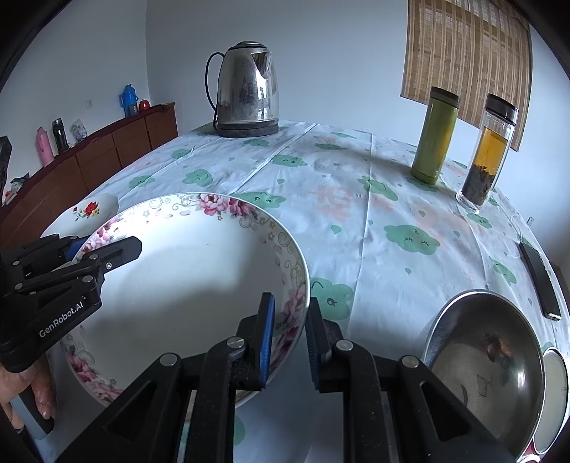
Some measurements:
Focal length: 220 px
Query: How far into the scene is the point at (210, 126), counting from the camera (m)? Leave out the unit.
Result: 0.556
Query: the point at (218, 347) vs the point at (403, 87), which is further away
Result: point at (403, 87)
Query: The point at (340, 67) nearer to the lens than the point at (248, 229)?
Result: No.
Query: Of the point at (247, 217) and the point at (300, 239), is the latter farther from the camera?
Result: Yes.
